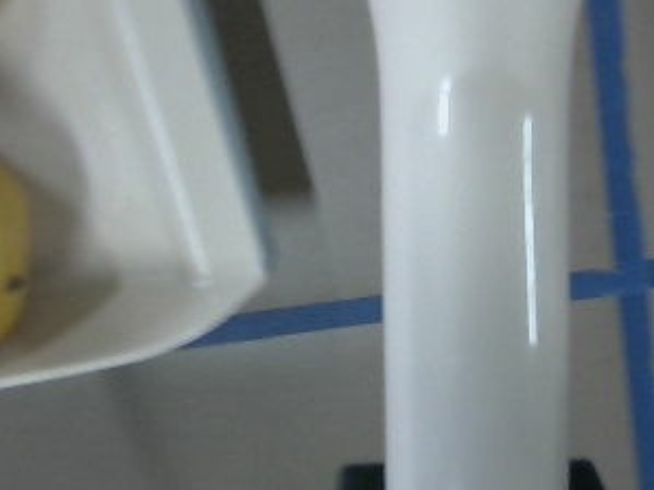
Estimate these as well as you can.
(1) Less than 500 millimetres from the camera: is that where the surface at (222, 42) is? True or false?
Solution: true
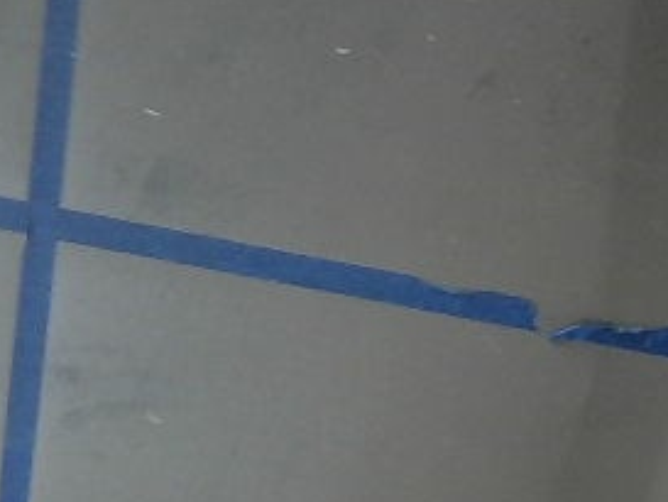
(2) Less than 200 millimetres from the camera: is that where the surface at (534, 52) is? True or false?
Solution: false
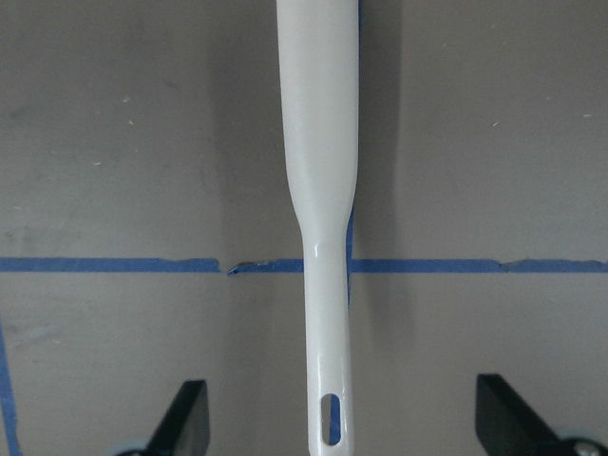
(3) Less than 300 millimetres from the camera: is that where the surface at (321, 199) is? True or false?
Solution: true
